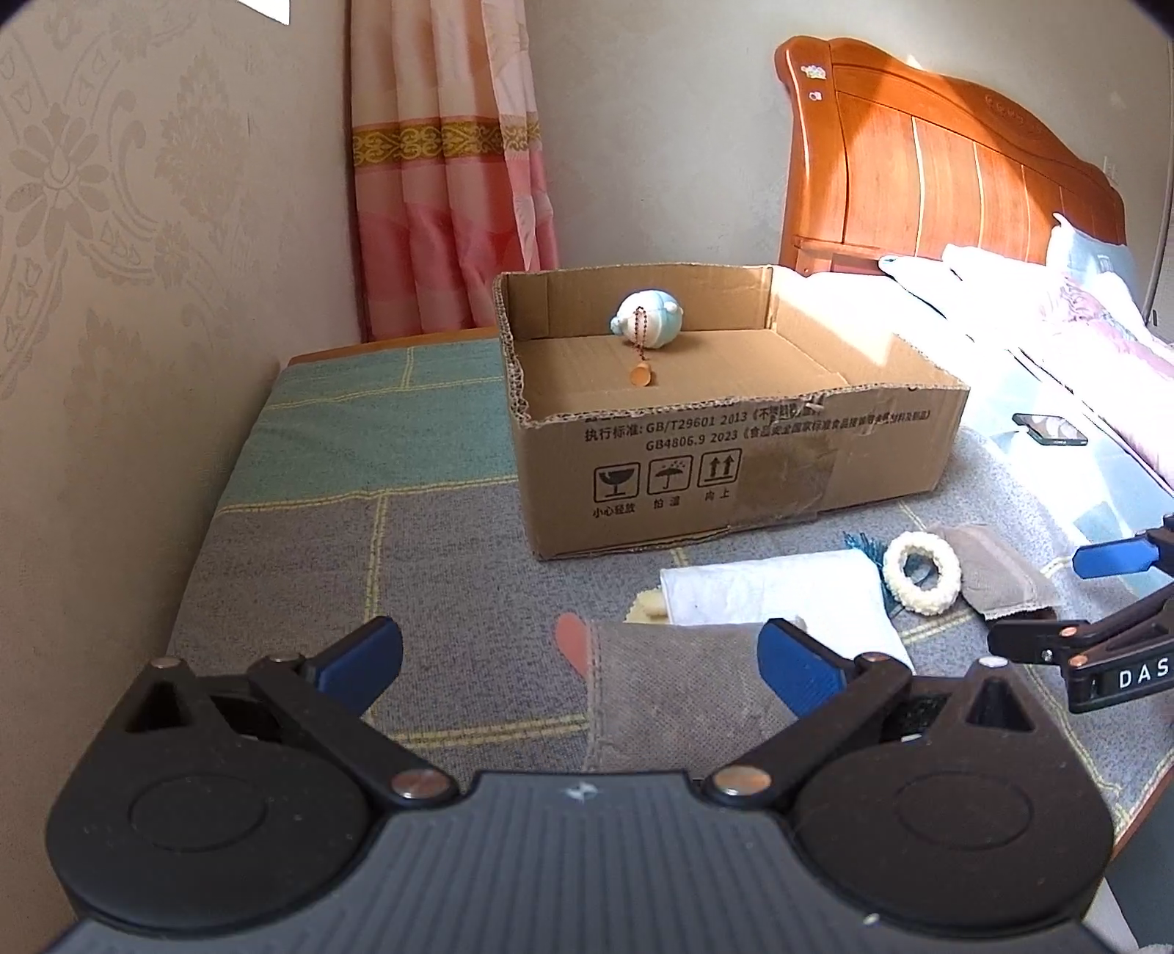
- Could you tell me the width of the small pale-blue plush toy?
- 4.8 centimeters
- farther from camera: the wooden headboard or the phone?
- The wooden headboard
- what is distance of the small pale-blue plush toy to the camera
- 39.4 centimeters
